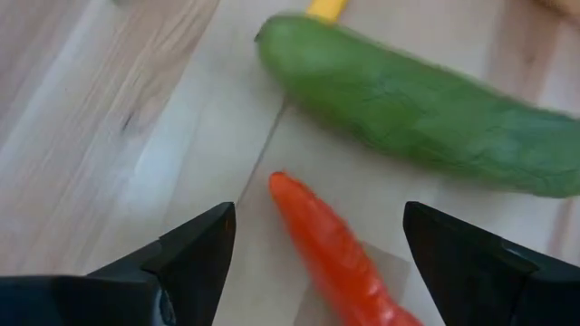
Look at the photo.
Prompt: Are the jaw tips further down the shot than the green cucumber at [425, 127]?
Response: Yes

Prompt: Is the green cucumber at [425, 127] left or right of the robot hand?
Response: Right

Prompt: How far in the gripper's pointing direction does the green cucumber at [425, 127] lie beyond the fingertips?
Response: 1.3 centimetres

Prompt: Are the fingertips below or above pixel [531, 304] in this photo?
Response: Above

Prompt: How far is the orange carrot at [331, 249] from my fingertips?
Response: 1.4 centimetres

